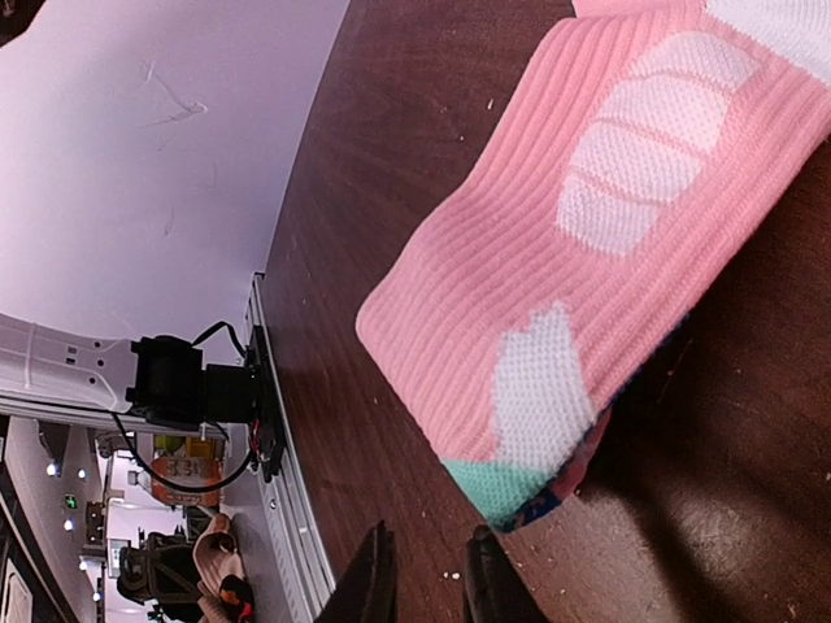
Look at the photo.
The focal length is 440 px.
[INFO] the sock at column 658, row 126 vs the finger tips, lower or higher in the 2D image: higher
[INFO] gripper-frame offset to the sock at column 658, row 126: right 52 millimetres, then up 91 millimetres, then forward 31 millimetres
